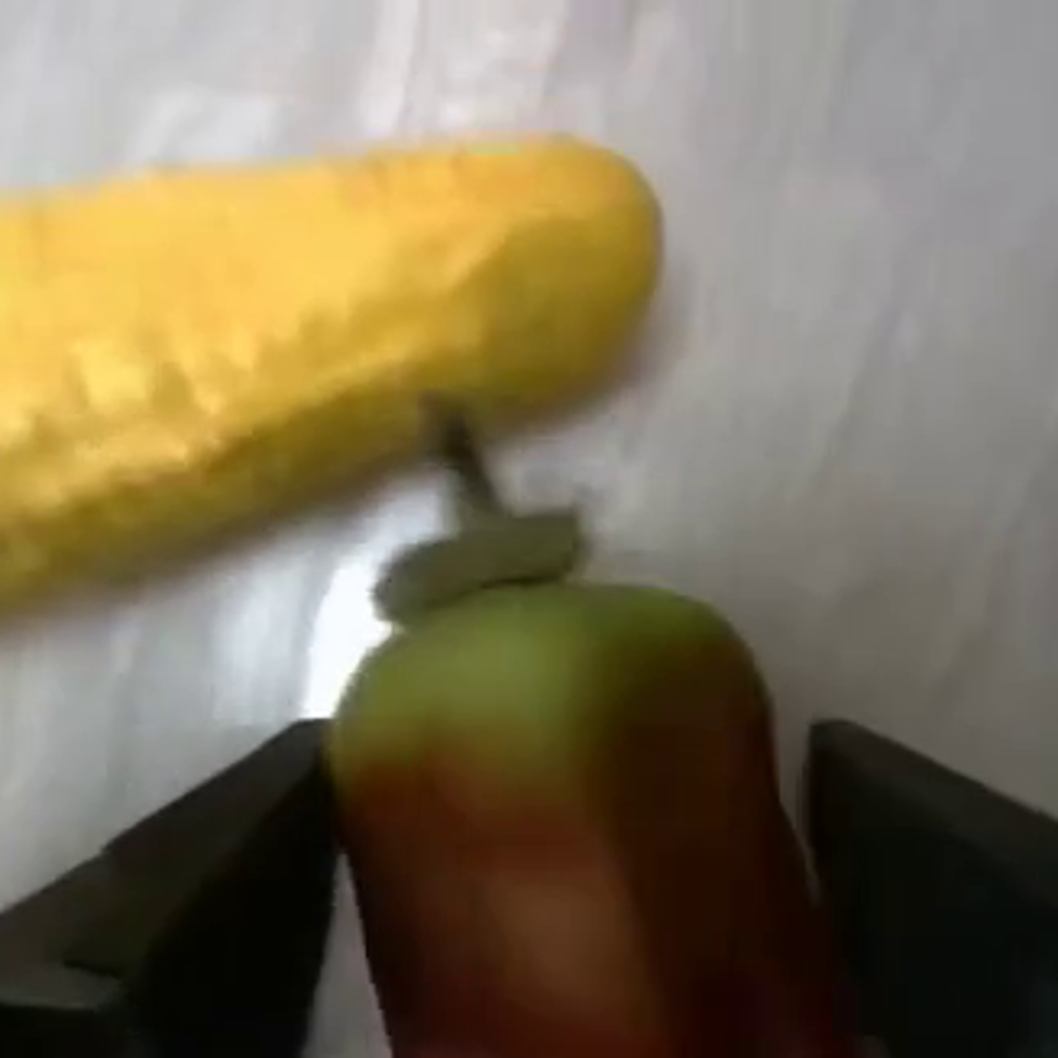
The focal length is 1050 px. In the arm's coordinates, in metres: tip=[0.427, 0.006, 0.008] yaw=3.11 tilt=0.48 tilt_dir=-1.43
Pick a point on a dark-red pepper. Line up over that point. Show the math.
Dark-red pepper: at (551, 875)
Where the gripper would land: (576, 775)
Offset right in the image: about -0.002 m
Offset up in the image: about -0.007 m
Image right, in the arm's axes = (cos(yaw), sin(yaw)) = (cos(3.11), sin(3.11)) = (-1.000, 0.032)
Image up, in the arm's axes = (-sin(yaw), cos(yaw)) = (-0.032, -1.000)
Move = offset right * image right + offset up * image up = -0.002 * (-1.000, 0.032) + (-0.007) * (-0.032, -1.000) = (0.002, 0.007) m
Goal = tip + move = (0.427, 0.006) + (0.002, 0.007) = (0.429, 0.013) m
Length of the move = sqrt(0.002^2 + 0.007^2) = 0.007 m
Lined up before moving (within 0.02 m)? 0.007 < 0.02, so yes
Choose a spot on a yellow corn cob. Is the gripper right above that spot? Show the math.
Yellow corn cob: at (53, 389)
Where the gripper would land: (576, 775)
Offset right in the image: about -0.045 m
Offset up in the image: about 0.035 m
Image right, in the arm's axes = (cos(yaw), sin(yaw)) = (cos(3.11), sin(3.11)) = (-1.000, 0.032)
Image up, in the arm's axes = (-sin(yaw), cos(yaw)) = (-0.032, -1.000)
Move = offset right * image right + offset up * image up = -0.045 * (-1.000, 0.032) + 0.035 * (-0.032, -1.000) = (0.044, -0.036) m
Goal = tip + move = (0.427, 0.006) + (0.044, -0.036) = (0.471, -0.030) m
Length of the move = sqrt(0.044^2 + (-0.036)^2) = 0.057 m
Lined up (within 0.02 m)? 0.057 >= 0.02, so no
